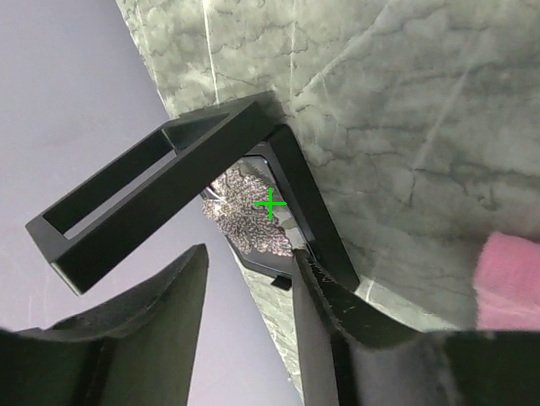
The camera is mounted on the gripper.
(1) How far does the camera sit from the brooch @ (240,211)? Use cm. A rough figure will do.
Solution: 15 centimetres
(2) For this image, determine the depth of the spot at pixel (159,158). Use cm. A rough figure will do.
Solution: 16 centimetres
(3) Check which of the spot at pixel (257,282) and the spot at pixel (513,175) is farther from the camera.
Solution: the spot at pixel (257,282)
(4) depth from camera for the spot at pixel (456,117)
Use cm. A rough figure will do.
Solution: 8 centimetres
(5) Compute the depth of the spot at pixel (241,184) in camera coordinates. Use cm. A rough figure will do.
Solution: 14 centimetres
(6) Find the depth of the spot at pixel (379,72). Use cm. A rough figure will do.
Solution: 8 centimetres
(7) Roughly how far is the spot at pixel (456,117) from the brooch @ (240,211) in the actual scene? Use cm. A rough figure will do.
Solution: 9 centimetres
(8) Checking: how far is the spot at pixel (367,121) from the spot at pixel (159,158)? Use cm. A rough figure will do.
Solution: 9 centimetres
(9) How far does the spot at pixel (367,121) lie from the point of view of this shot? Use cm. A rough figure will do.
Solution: 9 centimetres
